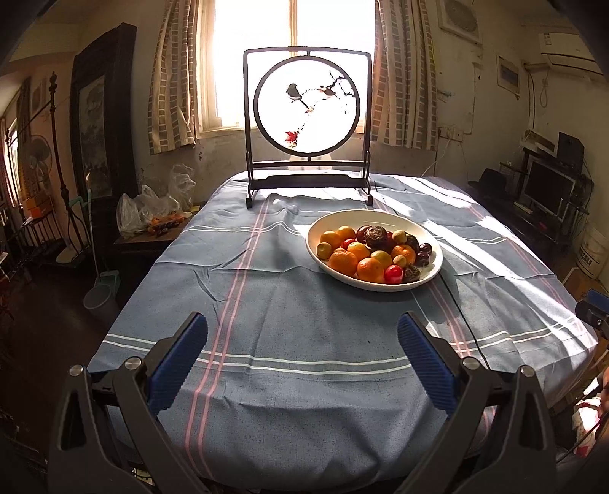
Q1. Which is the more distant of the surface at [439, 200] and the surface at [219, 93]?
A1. The surface at [219, 93].

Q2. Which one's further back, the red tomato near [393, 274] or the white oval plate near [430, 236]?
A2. The white oval plate.

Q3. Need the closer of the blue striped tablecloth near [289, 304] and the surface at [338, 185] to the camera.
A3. The blue striped tablecloth near [289, 304].

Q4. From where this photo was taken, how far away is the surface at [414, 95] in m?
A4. 0.94 metres.

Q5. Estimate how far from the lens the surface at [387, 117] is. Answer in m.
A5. 1.03 metres.

